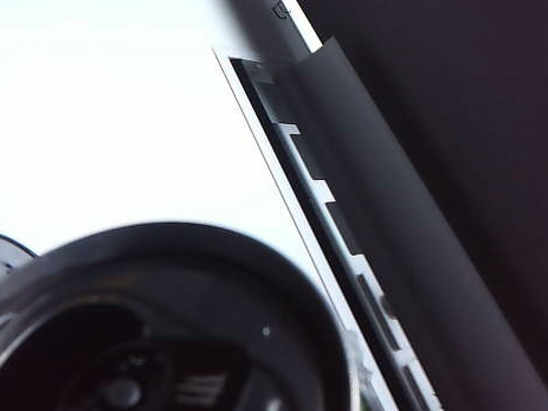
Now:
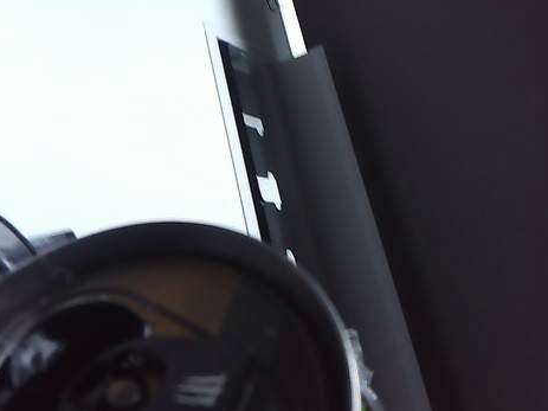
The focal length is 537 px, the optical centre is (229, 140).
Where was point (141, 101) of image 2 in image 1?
[164, 133]
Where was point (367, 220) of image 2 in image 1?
[422, 193]
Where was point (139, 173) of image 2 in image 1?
[175, 199]
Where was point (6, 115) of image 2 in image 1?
[38, 175]
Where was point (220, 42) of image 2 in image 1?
[233, 60]
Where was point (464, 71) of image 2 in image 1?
[479, 19]
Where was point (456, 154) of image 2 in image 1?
[494, 103]
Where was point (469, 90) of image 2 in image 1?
[489, 36]
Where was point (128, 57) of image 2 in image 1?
[143, 97]
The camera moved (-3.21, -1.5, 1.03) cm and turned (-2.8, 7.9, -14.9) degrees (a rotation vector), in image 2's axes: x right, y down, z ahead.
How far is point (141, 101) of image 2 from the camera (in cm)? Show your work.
Same point in image 1: (164, 133)
Lens distortion: small
Corrected for the turn = (164, 133) rotated by (2.8, -7.9, 14.9) degrees = (95, 80)
Parallax in x = 95 - 141 = -46 px
Pixels from centre = 95 - 229 = -134 px
Depth = (focal length * move right - pixels from centre * move ahead) / parallax = (537 * (-3.21) - (-134) * 1.03) / (-46) = (-1723.77 - (-138.02)) / (-46) = -1585.75 / (-46) = 34.5 cm
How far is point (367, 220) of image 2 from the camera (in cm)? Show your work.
Same point in image 1: (422, 193)
Lens distortion: small
Corrected for the turn = (422, 193) rotated by (2.8, -7.9, 14.9) degrees = (326, 202)
Parallax in x = 326 - 367 = -41 px
Pixels from centre = 326 - 229 = 97 px
Depth = (focal length * move right - pixels from centre * move ahead) / parallax = (537 * (-3.21) - 97 * 1.03) / (-41) = (-1723.77 - 99.91) / (-41) = -1823.68 / (-41) = 44.5 cm
